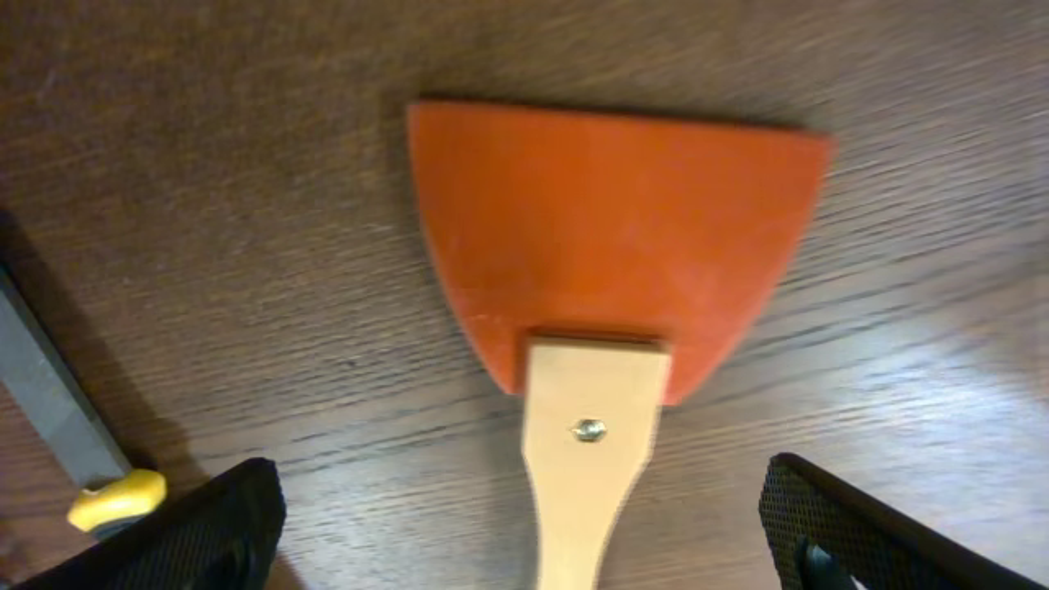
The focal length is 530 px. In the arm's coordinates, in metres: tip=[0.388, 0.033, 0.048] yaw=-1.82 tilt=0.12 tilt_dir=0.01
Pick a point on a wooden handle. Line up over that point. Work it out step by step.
Wooden handle: pixel (595, 377)
Spot straight below the gripper: (529, 373)
Gap right in the picture: about 0.017 m
Gap up in the picture: about -0.001 m
Picture right, in the arm's axes = (cos(yaw), sin(yaw)) = (cos(-1.82), sin(-1.82)) = (-0.247, -0.969)
Picture up, in the arm's axes = (-sin(yaw), cos(yaw)) = (0.969, -0.247)
Move = gap right * picture right + gap up * picture up = 0.017 * (-0.247, -0.969) + (-0.001) * (0.969, -0.247) = (-0.005, -0.016) m
Goal = tip + move = (0.388, 0.033) + (-0.005, -0.016) = (0.383, 0.017) m
Distance to move = sqrt((-0.005)^2 + (-0.016)^2) = 0.017 m
Lined up already (within 0.02 m)? 0.017 < 0.02, so yes
